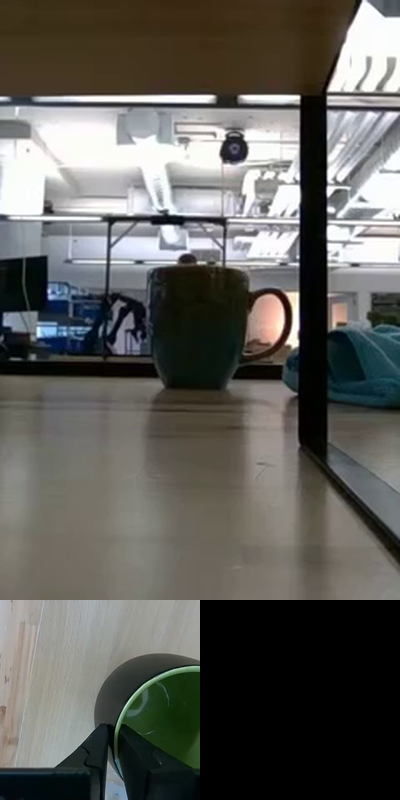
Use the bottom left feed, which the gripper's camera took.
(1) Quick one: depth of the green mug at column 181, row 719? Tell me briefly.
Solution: The depth of the green mug at column 181, row 719 is 15.5 centimetres.
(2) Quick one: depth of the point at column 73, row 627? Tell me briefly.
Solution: The depth of the point at column 73, row 627 is 18.3 centimetres.
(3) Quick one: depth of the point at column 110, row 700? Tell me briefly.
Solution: The depth of the point at column 110, row 700 is 11.4 centimetres.
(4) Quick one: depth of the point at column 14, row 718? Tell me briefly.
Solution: The depth of the point at column 14, row 718 is 34.0 centimetres.
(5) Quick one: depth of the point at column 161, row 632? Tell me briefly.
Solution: The depth of the point at column 161, row 632 is 19.4 centimetres.
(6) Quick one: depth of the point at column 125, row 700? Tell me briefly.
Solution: The depth of the point at column 125, row 700 is 9.5 centimetres.
